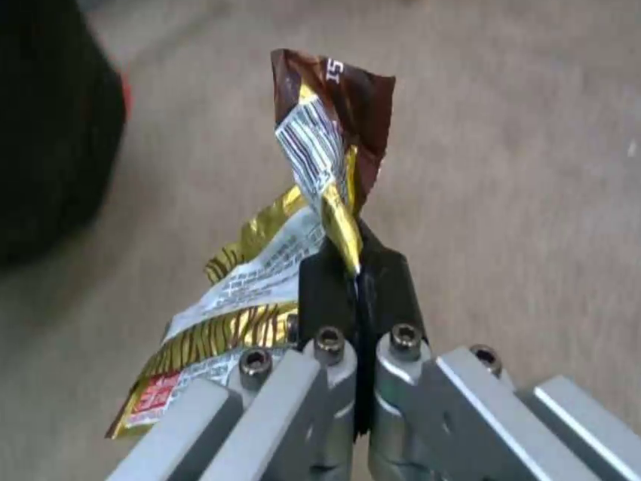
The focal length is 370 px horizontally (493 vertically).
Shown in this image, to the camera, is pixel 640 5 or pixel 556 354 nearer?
pixel 556 354

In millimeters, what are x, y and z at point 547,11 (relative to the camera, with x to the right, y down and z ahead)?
(417, -315, 684)

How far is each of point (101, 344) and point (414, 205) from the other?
334 millimetres

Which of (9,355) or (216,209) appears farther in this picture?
(216,209)

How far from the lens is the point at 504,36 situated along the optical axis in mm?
633

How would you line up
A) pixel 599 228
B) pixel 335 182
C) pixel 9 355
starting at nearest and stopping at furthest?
pixel 335 182, pixel 9 355, pixel 599 228

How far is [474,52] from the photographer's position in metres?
0.605

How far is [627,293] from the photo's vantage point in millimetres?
358

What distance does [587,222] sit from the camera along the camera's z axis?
1.337 ft

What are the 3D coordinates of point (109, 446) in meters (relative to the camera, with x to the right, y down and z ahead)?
(-0.165, 0.121, 0.277)

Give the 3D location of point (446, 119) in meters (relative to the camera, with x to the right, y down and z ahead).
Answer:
(0.173, -0.124, 0.508)

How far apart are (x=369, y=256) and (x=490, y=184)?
374 millimetres

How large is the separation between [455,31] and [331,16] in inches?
8.62

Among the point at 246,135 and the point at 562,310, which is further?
the point at 246,135

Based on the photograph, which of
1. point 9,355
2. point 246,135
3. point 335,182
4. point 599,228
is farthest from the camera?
point 246,135

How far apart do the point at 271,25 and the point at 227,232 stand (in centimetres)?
38.3

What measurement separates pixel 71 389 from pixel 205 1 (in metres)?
0.600

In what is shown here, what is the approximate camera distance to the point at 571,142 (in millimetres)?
483

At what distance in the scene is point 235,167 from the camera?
0.450 metres

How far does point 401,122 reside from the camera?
50.4 centimetres

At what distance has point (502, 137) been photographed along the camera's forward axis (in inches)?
19.13

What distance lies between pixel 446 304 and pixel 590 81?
420 millimetres

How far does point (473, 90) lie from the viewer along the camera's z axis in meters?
0.544
